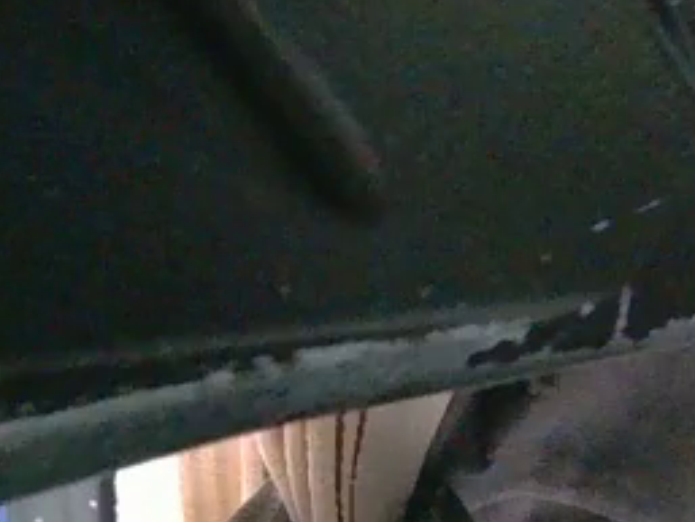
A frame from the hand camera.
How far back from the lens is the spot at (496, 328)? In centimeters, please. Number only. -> 6.3
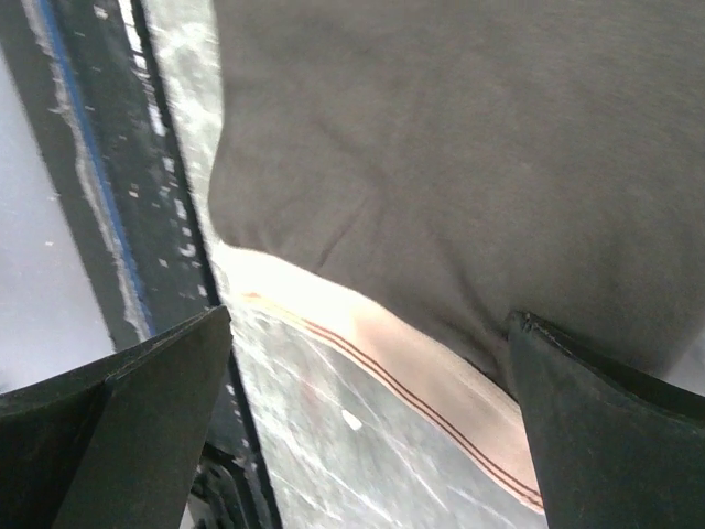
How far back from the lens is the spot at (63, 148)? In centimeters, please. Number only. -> 26.5
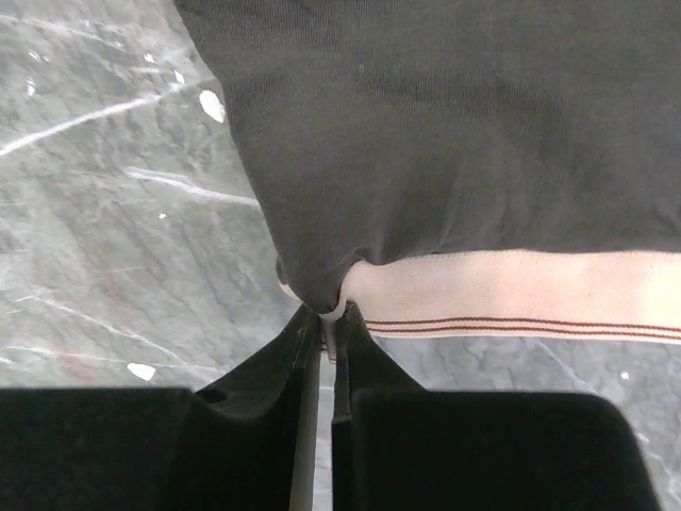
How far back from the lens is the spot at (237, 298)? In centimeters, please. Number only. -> 15.5
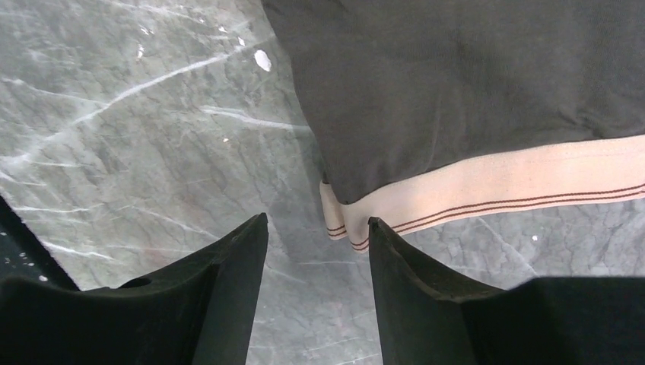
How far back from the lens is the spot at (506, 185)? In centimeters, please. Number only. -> 15.7
